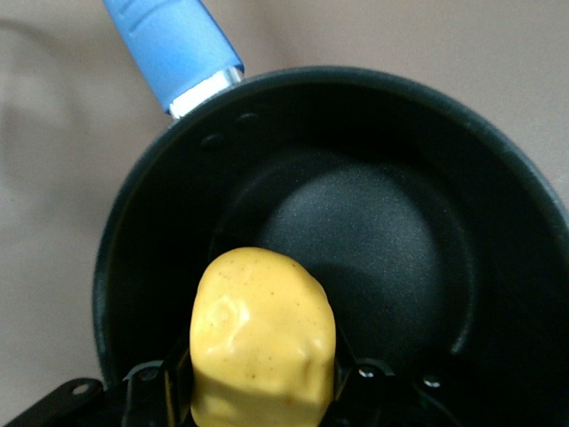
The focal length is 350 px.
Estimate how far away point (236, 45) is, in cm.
21.6
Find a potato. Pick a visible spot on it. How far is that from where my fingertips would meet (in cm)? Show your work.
Where the fingertips would meet: pixel (264, 340), depth ≈ 16.4 cm
Potato: pixel (263, 326), depth ≈ 12.3 cm
Forward = object depth - fingertip depth = 12.3 - 16.4 = -4.1 cm
Right of the fingertips ≈ 0.3 cm
Down from the fingertips ≈ -2.0 cm
Straight-line distance = √(forward² + right² + down²) = √((-4.1)² + 0.3² + (-2.0)²) = 4.6 cm
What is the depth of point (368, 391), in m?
0.104
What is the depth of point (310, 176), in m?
0.198
